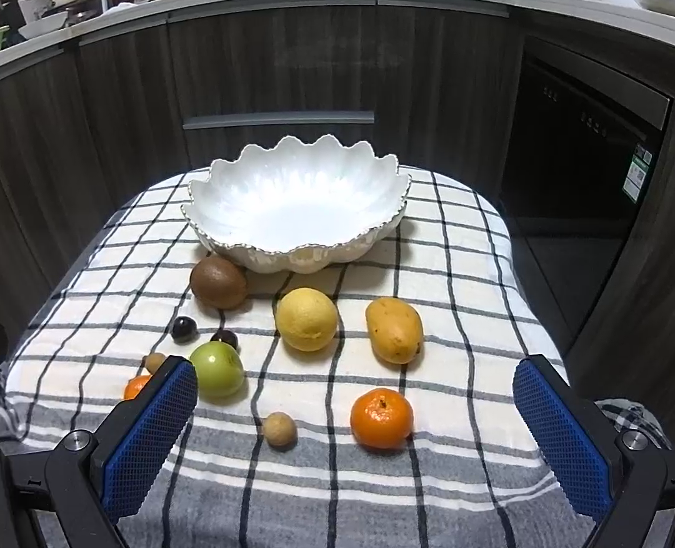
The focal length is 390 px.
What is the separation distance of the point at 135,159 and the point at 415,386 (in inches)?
47.78

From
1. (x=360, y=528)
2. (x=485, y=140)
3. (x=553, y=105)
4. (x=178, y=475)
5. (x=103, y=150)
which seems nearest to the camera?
(x=360, y=528)

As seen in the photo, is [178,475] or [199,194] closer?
[178,475]

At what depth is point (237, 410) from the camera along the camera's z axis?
30.1 cm

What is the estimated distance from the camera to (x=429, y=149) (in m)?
1.06

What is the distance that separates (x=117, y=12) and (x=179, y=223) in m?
0.84

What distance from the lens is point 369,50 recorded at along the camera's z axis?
2.916 feet

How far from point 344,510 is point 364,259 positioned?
0.29 meters

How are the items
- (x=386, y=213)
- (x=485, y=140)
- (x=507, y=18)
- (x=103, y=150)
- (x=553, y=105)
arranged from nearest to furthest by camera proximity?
(x=386, y=213)
(x=553, y=105)
(x=507, y=18)
(x=485, y=140)
(x=103, y=150)

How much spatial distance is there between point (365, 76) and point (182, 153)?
62.5 centimetres

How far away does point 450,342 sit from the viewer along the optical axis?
355 mm

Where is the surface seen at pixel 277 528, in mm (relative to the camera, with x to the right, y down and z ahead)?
(-44, 181, 227)

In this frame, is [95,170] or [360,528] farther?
[95,170]

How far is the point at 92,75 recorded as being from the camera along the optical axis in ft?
3.06

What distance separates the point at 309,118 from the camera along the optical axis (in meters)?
1.03

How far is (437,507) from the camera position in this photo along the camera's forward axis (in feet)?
0.77

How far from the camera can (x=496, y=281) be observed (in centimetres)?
41.8

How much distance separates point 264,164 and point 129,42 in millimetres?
793

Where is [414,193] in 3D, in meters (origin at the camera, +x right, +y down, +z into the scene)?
(0.116, -0.121, 0.566)

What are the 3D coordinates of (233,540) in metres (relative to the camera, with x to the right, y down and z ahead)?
(-0.075, 0.190, 0.218)

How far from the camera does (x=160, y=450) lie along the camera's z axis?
8.5 centimetres

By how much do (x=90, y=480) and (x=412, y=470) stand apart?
251 mm

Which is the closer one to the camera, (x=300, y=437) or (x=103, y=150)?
(x=300, y=437)
